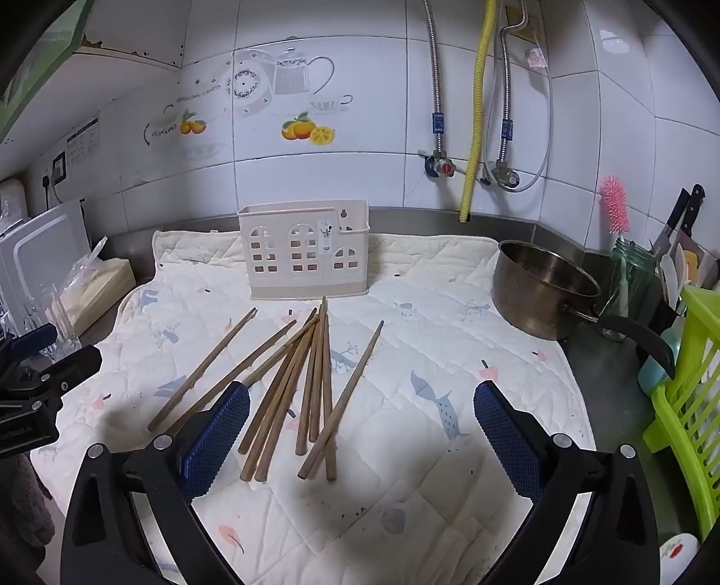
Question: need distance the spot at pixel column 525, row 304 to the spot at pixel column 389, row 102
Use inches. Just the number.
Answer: 16.4

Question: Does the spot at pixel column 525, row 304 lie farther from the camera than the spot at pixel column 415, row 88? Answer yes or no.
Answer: No.

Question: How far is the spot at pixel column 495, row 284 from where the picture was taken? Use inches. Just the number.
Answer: 16.0

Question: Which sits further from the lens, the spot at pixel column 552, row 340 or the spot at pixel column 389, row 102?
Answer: spot at pixel column 389, row 102

